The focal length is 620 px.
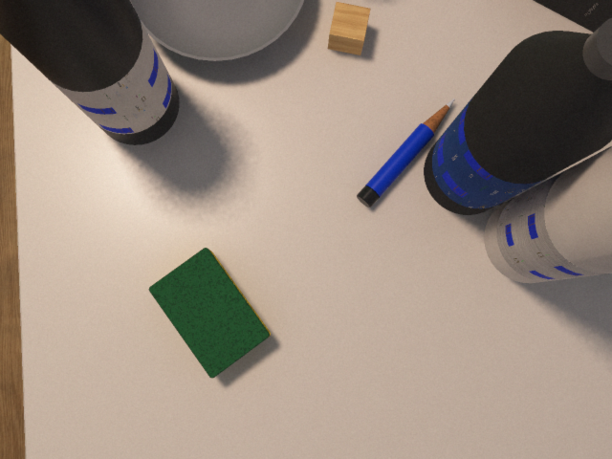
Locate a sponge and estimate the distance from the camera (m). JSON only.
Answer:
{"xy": [209, 312], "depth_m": 0.583}

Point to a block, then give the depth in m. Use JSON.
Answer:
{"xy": [348, 28], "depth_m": 0.620}

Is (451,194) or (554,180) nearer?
(554,180)

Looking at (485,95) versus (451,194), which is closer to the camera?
(485,95)

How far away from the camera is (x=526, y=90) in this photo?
385 millimetres

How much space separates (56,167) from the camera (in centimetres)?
63.3

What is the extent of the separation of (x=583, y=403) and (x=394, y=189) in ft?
0.918

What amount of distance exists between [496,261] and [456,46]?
0.760 ft

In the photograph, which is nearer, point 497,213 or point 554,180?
point 554,180

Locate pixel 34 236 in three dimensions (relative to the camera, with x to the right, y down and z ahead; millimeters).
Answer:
(-272, 7, 623)

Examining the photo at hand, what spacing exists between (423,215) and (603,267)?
0.215 m

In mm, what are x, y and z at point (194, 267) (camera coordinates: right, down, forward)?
(-106, 36, 588)

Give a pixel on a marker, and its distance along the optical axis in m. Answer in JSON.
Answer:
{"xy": [402, 158], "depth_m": 0.620}

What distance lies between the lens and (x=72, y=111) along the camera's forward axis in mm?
641

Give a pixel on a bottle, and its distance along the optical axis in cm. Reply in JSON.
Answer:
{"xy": [526, 121], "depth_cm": 39.2}

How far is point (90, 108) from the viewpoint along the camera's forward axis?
525mm

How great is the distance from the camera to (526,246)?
0.523m

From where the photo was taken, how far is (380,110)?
646 millimetres

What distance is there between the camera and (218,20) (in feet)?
2.139

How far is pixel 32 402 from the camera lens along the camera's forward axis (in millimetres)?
602

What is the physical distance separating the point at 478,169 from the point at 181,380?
0.344 meters
